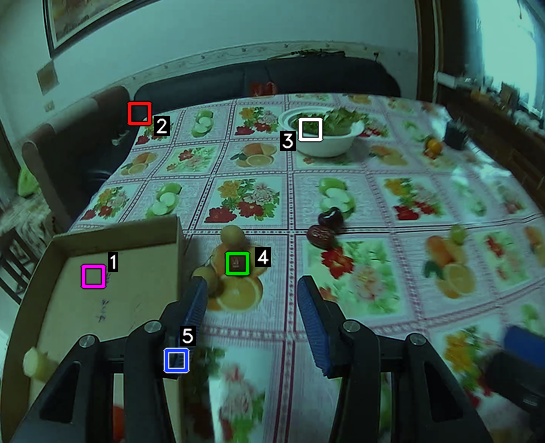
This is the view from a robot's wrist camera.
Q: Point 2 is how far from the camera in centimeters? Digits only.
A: 130.2
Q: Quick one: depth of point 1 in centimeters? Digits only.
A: 21.4
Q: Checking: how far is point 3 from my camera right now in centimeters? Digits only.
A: 36.5
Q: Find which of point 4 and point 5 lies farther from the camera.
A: point 4
